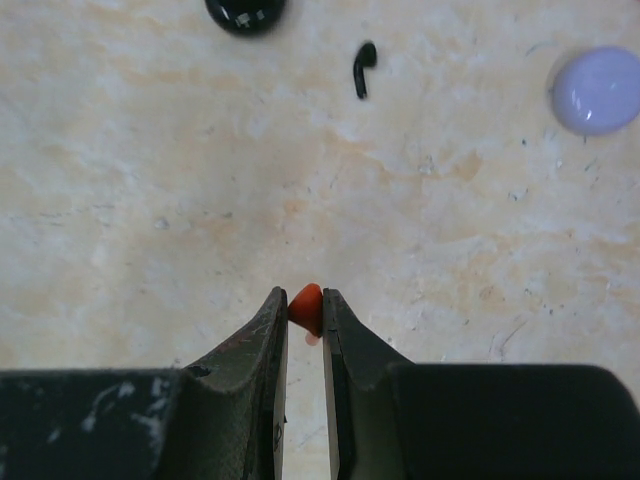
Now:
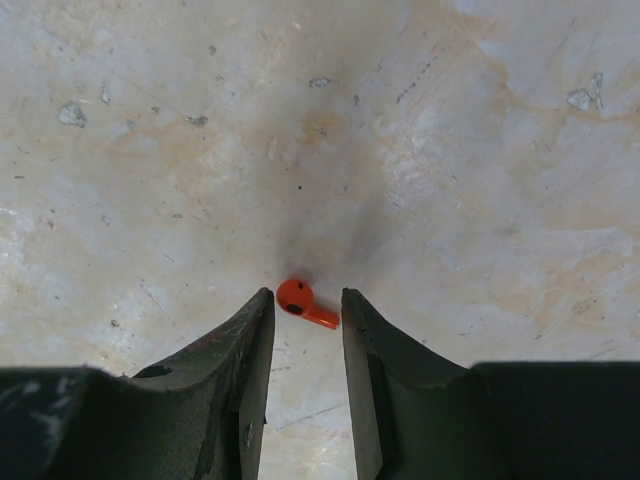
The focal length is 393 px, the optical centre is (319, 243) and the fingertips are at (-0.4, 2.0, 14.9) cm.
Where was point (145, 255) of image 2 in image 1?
[199, 304]
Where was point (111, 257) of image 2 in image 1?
[178, 309]
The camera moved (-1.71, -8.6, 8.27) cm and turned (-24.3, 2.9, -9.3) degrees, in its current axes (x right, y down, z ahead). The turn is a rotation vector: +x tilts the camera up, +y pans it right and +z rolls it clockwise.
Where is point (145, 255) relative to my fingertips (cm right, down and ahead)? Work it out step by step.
Same point in image 1: (199, 304)
Lens distortion: small
With the camera's turn undone = (199, 304) rotated by (24.3, -2.9, 9.3) degrees = (177, 111)
Parallax in y = 111 - 255 = -144 px
Pixels from centre = 111 - 243 = -132 px
Depth = (focal length * move down - pixels from centre * move ahead) / parallax = (393 * (-8.6) - (-132) * 8.27) / (-144) = (-3379.8 - (-1091.64)) / (-144) = -2288.16 / (-144) = 15.9 cm
Right of the camera = (x - centre x) * depth / focal length = (145 - 319) * 15.9 / 393 = -7.0 cm
Down from the camera = (y - centre y) * depth / focal length = (255 - 243) * 15.9 / 393 = 0.5 cm
Offset = (right, down, depth) - fingertips = (-7.0, 0.5, 15.9) - (-0.4, 2.0, 14.9) = (-6.6, -1.5, 1.0) cm
If I closed now, would that point be between the fingertips? no
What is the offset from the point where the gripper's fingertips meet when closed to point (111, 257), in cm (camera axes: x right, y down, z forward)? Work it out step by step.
Same point in image 1: (178, 309)
Lens distortion: small
With the camera's turn undone = (178, 309) rotated by (24.3, -2.9, 9.3) degrees = (155, 112)
Parallax in y = 112 - 257 = -145 px
Pixels from centre = 112 - 243 = -131 px
Depth = (focal length * move down - pixels from centre * move ahead) / parallax = (393 * (-8.6) - (-131) * 8.27) / (-145) = (-3379.8 - (-1083.37)) / (-145) = -2296.43 / (-145) = 15.8 cm
Right of the camera = (x - centre x) * depth / focal length = (111 - 319) * 15.8 / 393 = -8.4 cm
Down from the camera = (y - centre y) * depth / focal length = (257 - 243) * 15.8 / 393 = 0.6 cm
Offset = (right, down, depth) - fingertips = (-8.4, 0.6, 15.8) - (-0.4, 2.0, 14.9) = (-8.0, -1.4, 0.9) cm
If I closed now, would that point be between the fingertips? no
